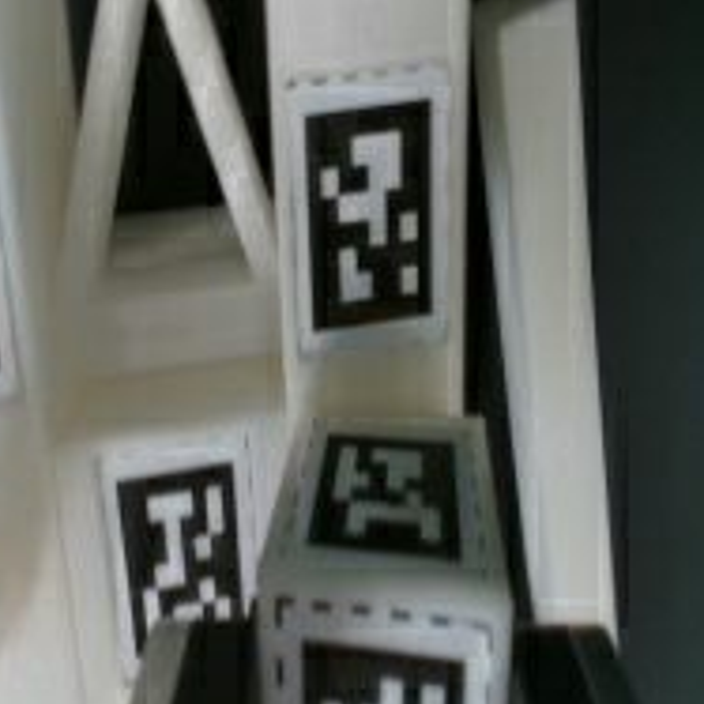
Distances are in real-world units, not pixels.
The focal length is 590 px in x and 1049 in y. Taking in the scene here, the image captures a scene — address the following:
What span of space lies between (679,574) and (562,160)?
0.122 meters

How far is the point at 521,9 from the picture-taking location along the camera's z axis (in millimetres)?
167

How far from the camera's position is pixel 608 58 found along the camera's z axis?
19.3 cm

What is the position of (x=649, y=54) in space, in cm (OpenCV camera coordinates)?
(9.5, -5.3, 19.4)

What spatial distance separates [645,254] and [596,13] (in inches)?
2.00

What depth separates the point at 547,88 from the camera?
0.167 m

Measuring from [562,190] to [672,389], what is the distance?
0.260 feet

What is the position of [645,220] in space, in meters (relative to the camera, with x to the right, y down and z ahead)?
(0.099, -0.025, 0.205)

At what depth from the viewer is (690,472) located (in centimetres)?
22.8

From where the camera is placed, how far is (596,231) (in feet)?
0.662

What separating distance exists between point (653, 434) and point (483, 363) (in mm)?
72

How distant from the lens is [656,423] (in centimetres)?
22.2

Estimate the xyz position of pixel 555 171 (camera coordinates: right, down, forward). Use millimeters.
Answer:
(58, -29, 173)

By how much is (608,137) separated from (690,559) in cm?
10.4

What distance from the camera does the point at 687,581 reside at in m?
0.237

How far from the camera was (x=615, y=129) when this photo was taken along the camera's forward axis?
198 mm

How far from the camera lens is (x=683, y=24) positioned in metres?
0.193
